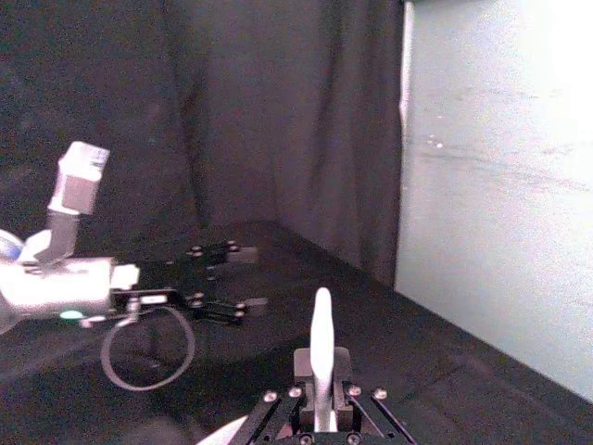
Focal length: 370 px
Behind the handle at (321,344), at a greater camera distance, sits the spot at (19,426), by 208 millimetres.
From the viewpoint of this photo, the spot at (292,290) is 586 millimetres away.
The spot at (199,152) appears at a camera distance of 806 millimetres.
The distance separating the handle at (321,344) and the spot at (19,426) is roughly 380 millimetres.
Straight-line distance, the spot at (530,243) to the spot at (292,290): 458 millimetres.
